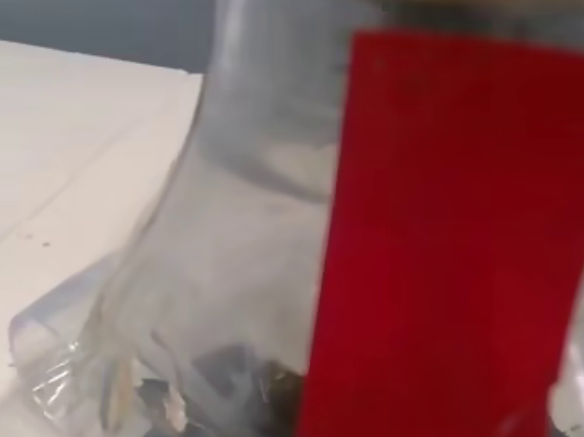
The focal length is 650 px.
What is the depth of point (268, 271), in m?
0.128
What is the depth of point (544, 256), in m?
0.055
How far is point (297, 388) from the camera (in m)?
0.073
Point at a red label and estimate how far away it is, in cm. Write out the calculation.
Pixel: (447, 348)
Edge pixels: (310, 354), (548, 390)
Apparent size = sqrt((548 - 310)^2 + (390 - 354)^2) = 241 px
Actual size ≈ 2.1 cm
Depth = focal length * actual size / apparent size = 650 * 2.1 / 241 = 5.7 cm
